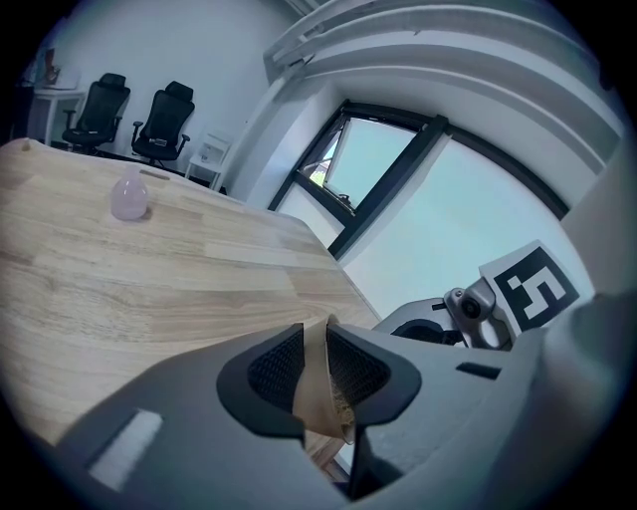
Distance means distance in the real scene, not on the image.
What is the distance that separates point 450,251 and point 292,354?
2.910 feet

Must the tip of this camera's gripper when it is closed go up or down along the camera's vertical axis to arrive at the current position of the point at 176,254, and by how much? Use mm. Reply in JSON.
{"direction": "up", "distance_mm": 48}

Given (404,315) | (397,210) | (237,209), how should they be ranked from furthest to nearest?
(397,210) → (237,209) → (404,315)

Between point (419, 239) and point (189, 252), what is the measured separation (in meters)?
0.94

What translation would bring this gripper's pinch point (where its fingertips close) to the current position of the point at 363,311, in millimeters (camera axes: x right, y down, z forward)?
(147, 144, 354)

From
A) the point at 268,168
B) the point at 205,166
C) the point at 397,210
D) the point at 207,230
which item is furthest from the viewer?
the point at 205,166

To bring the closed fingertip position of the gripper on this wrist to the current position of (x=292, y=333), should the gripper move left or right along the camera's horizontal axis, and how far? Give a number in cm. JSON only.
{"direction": "left", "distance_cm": 2.4}

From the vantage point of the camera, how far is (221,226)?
34.0 cm

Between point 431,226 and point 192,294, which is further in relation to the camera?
point 431,226

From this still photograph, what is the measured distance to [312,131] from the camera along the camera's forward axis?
1171 millimetres

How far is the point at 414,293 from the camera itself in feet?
2.37

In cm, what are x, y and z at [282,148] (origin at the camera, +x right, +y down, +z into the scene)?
(-30.7, -91.4, 116.7)

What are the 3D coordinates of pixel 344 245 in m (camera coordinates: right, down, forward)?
(0.174, -0.038, 0.919)

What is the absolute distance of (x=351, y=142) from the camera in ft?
3.95

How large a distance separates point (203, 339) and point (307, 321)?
190mm

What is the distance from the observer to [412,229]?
758 millimetres

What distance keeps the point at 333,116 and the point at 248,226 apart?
1.44 metres

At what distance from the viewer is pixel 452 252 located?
2.022ft

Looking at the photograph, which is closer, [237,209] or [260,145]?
[237,209]

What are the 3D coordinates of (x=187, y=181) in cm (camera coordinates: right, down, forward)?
(-42.4, -23.0, 37.7)

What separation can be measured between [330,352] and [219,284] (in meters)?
0.22

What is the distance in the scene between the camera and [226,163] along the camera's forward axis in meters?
1.50

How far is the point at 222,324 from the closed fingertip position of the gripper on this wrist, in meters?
0.17

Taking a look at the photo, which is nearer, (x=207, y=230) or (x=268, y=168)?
(x=207, y=230)

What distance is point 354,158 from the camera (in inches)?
47.27

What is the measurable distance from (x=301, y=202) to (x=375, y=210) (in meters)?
0.74

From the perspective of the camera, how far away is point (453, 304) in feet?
0.35
